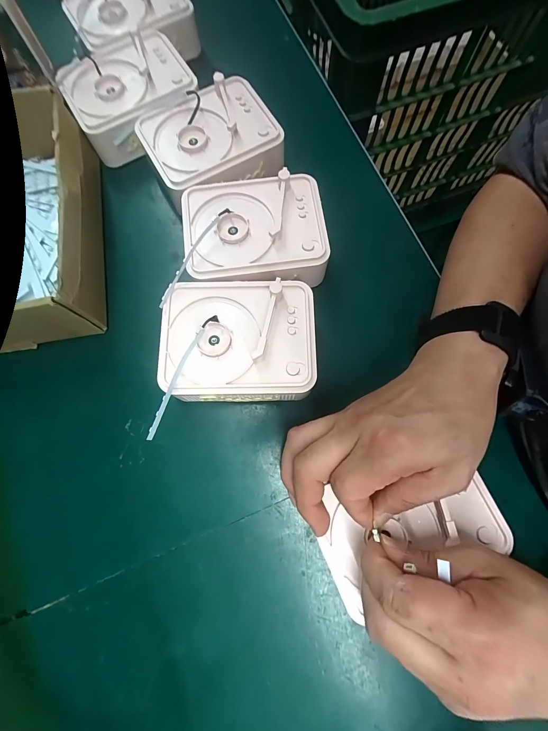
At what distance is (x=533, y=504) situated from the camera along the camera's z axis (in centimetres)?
25.4

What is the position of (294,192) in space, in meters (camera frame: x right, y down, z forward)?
(0.019, -0.159, 0.278)

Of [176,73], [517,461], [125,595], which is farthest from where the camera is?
[176,73]

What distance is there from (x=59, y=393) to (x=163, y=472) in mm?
133

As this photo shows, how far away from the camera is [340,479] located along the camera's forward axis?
0.184m

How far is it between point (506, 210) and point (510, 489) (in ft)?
0.756

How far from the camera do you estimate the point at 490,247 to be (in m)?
0.238

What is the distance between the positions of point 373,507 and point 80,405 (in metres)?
0.271

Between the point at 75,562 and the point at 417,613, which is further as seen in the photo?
the point at 75,562

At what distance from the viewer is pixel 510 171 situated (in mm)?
244

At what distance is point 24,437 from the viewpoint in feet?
0.946

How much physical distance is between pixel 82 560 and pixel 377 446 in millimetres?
256

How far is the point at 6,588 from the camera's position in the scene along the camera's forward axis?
0.254 m

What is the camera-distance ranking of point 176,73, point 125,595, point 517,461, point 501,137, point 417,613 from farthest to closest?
point 501,137, point 176,73, point 517,461, point 125,595, point 417,613

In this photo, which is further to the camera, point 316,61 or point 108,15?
point 316,61

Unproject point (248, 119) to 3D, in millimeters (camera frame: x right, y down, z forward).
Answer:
(-25, -241, 298)

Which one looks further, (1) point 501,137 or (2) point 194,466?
(1) point 501,137

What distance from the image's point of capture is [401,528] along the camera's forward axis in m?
0.217

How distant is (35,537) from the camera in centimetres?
26.1

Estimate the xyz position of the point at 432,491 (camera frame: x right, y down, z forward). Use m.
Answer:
(0.096, 0.076, 0.183)

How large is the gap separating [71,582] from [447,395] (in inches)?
12.41

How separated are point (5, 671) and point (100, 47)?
0.582 m

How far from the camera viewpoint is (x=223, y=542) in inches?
9.82
